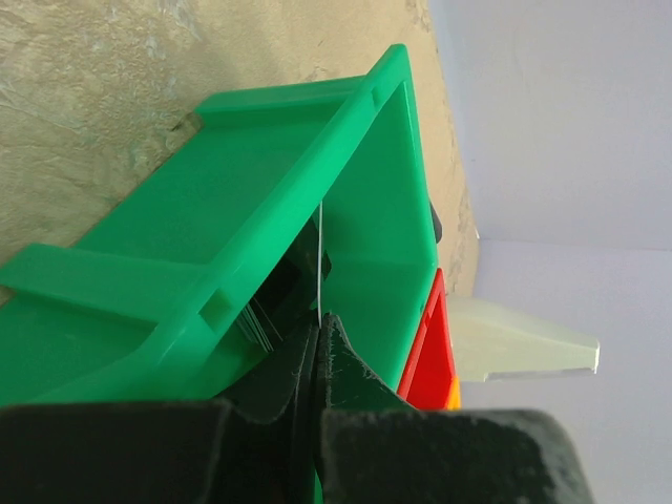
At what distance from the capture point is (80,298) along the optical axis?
0.285 feet

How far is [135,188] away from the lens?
0.146 meters

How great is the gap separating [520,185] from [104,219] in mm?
683

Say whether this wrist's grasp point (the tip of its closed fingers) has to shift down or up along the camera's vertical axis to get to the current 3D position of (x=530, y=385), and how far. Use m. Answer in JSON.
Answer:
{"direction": "down", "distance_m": 0.212}

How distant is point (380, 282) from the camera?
0.216m

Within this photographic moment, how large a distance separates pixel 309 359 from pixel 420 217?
11.5 cm

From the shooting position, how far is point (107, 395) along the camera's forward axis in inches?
2.57

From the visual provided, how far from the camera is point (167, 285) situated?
0.267 ft

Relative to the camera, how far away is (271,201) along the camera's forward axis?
0.308 ft

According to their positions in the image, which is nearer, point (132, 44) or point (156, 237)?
point (156, 237)

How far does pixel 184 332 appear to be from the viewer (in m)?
0.072

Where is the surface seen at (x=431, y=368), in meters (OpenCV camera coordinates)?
(0.063, 0.080, 0.291)

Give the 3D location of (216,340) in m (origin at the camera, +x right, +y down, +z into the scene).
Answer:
(-0.024, 0.016, 0.079)

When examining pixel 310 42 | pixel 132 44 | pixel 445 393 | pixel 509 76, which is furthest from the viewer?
pixel 509 76

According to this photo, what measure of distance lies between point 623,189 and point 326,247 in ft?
2.009

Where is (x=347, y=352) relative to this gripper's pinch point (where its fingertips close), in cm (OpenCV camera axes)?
(0.9, 0.0, -4.3)

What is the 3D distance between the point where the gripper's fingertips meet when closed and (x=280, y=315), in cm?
5.0

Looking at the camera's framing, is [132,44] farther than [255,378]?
Yes

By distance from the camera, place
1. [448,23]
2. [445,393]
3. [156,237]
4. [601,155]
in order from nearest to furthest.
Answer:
[156,237], [445,393], [448,23], [601,155]

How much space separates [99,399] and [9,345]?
1.91 inches

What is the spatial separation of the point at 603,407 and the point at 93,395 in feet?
2.672

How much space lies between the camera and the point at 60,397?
6.6cm

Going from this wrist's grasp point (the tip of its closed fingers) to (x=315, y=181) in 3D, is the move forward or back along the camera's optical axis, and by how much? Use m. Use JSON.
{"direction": "back", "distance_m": 0.044}

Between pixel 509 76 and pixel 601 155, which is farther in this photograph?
pixel 601 155

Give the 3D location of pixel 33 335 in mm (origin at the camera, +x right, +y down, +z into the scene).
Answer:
(-72, 19, 94)

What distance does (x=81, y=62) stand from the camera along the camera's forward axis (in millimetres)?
125

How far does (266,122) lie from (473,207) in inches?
27.62
